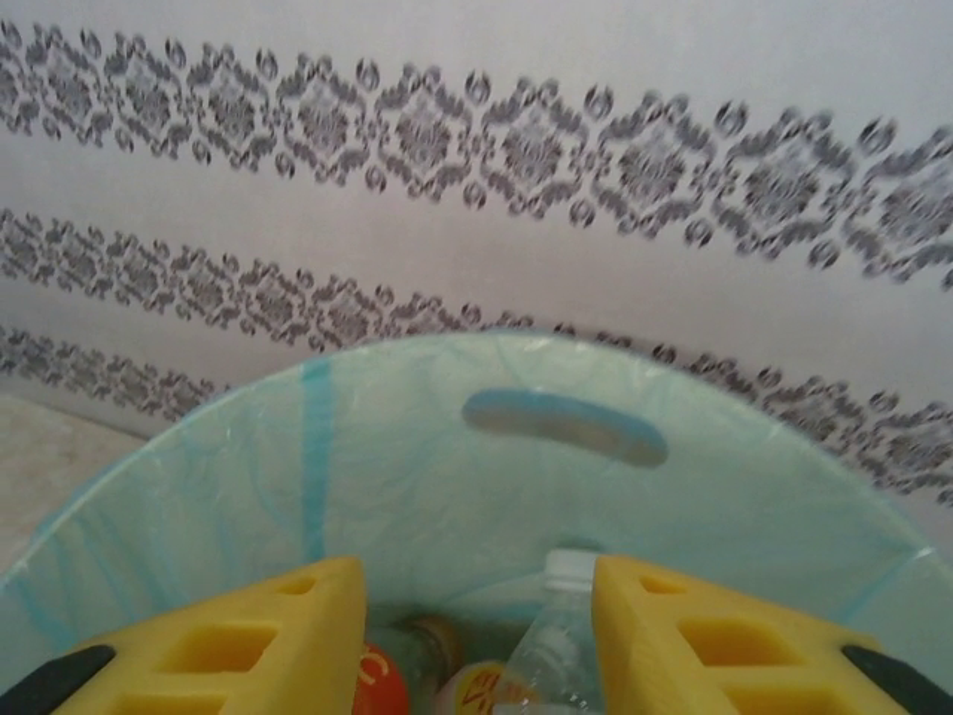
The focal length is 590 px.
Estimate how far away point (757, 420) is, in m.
0.21
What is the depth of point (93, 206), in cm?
42.1
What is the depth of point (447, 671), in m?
0.32
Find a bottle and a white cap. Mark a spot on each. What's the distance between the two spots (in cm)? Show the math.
Bottle: pixel (411, 656), depth ≈ 30.5 cm
White cap: pixel (571, 566), depth ≈ 27.9 cm
Offset across the image ≈ 9.7 cm
Depth offset = 30.5 − 27.9 = 2.6 cm
Distance = √(offset across the image² + depth offset²) = √(9.7² + 2.6²) = 10.0 cm
